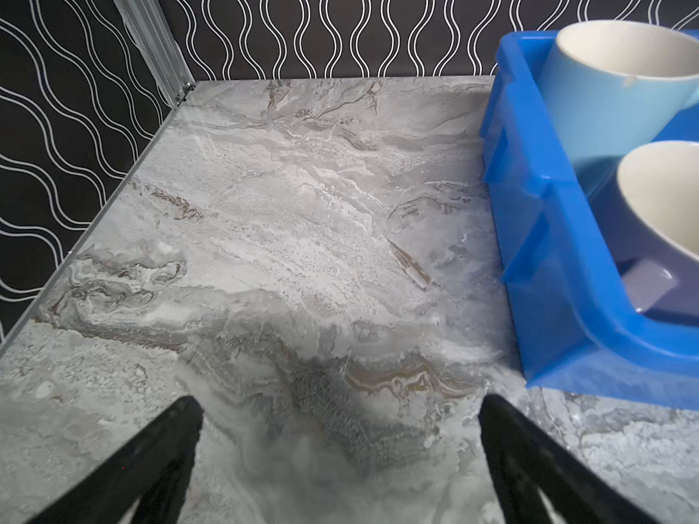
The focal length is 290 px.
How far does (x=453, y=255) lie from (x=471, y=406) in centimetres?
10.3

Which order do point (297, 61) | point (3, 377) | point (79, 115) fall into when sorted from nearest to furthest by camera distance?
point (3, 377) < point (79, 115) < point (297, 61)

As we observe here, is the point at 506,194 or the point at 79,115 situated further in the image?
the point at 79,115

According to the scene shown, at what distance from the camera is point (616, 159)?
0.654 feet

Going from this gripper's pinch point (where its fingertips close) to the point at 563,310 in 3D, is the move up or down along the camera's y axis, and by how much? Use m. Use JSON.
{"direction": "up", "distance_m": 0.025}

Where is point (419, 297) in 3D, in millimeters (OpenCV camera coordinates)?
(51, 23, 219)

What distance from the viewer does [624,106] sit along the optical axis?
0.171 m

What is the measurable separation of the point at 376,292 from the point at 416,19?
36.7 cm

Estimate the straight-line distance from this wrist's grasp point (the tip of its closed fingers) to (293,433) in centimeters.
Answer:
9.7

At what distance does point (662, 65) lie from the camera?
0.192m

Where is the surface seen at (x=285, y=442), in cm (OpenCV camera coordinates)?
(-3.7, 9.7, 17.3)

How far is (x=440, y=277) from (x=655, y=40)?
0.203 meters

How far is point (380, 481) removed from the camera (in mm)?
163

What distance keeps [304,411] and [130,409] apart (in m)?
0.110

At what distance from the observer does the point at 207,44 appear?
0.414 m

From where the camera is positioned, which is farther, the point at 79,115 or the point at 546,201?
the point at 79,115

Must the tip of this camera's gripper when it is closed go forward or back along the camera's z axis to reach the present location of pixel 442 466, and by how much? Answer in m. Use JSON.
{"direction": "forward", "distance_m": 0.069}

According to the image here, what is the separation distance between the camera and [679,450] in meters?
0.166

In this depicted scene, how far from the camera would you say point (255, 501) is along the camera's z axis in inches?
6.29

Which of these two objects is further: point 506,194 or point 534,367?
point 506,194

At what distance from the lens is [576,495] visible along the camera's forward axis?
62 mm

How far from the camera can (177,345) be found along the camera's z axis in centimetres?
20.6

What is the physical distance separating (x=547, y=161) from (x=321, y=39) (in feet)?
1.261

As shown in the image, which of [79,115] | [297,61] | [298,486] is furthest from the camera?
[297,61]

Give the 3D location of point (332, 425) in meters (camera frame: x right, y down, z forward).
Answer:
(-0.010, 0.089, 0.177)

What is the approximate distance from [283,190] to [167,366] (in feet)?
0.552

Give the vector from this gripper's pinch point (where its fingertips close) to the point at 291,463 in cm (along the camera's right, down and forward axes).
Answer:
(-2.9, 5.8, 7.2)
